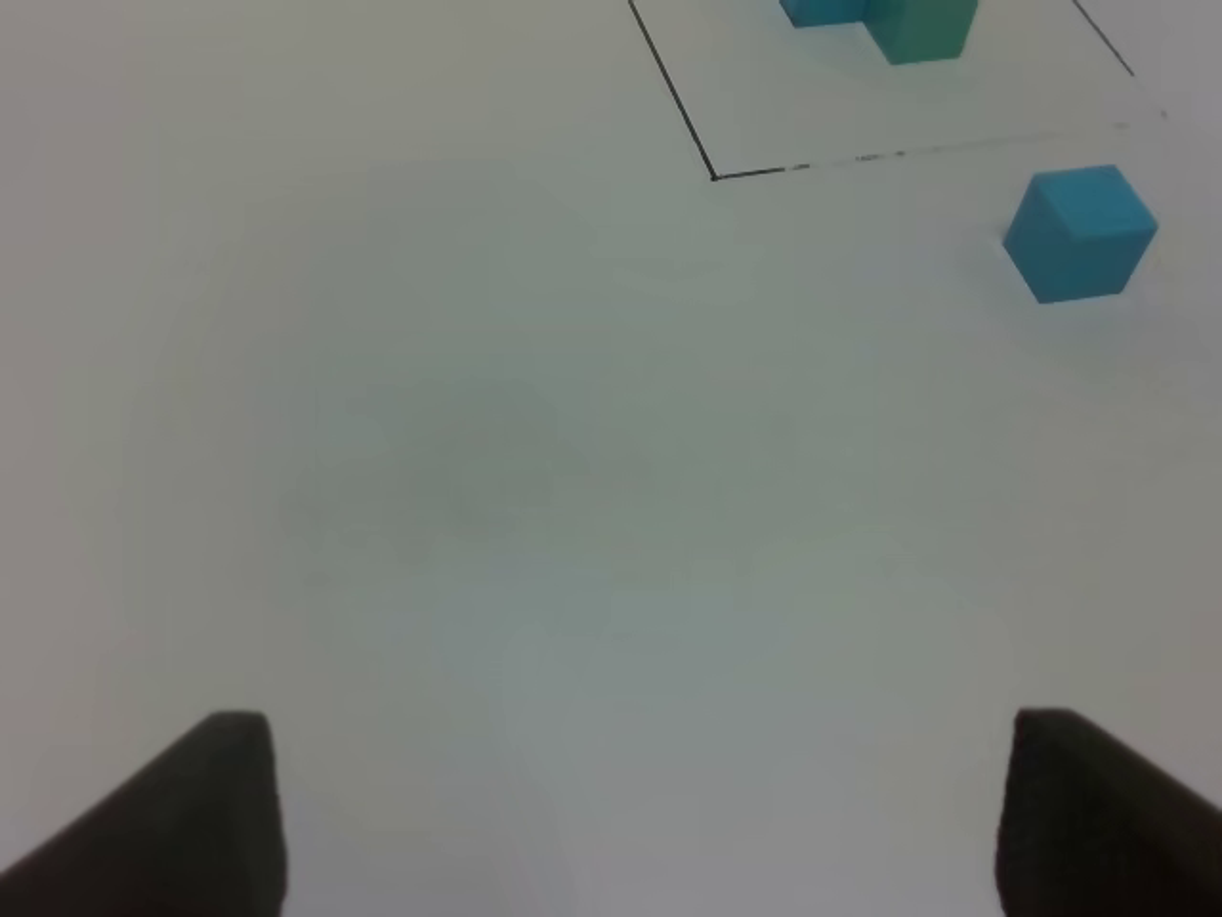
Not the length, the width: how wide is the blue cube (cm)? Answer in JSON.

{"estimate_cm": 6.3}

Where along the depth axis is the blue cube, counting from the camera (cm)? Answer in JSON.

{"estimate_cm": 46.3}

